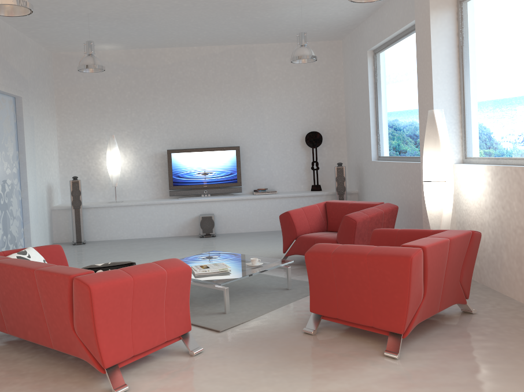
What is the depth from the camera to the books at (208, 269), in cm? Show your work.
Opposite edges: (192, 271), (229, 266)
True size parallel to the image plane ≈ 37.1 cm
Apparent size = √((229 - 192)² + (271 - 266)²) = 37 px
Focal length ≈ 510 px
Distance from the camera = focal length × true size / apparent size = 510 × 37.1 / 37 = 511.4 cm
